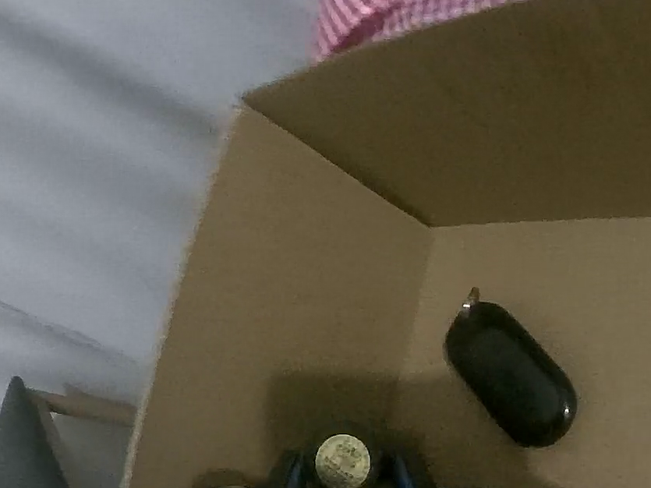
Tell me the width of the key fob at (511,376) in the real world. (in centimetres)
2.9 centimetres
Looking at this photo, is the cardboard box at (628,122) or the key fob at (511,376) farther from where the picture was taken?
the key fob
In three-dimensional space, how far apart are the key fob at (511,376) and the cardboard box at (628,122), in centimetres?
9.0 centimetres
